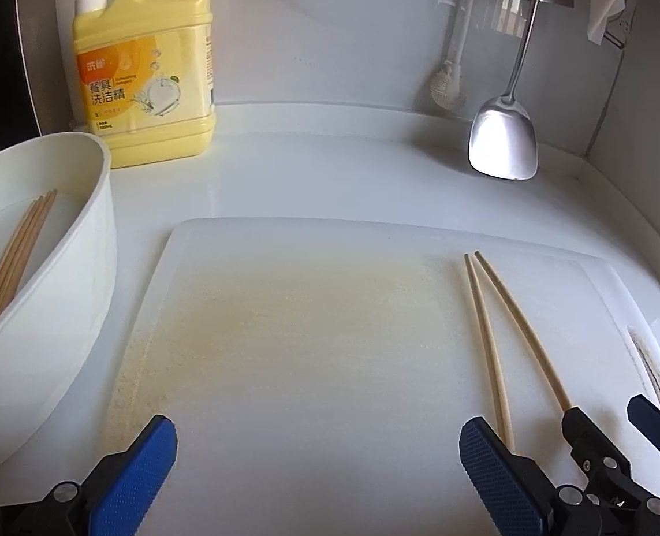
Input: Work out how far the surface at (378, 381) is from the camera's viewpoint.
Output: I'd estimate 6 inches.
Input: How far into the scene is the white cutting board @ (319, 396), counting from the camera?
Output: It's about 6 inches away.
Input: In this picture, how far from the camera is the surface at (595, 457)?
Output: The camera is 4 inches from the surface at (595, 457).
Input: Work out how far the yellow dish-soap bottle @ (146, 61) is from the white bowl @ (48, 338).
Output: Best guess: 10 inches.
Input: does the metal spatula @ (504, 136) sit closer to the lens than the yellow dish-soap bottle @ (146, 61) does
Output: no
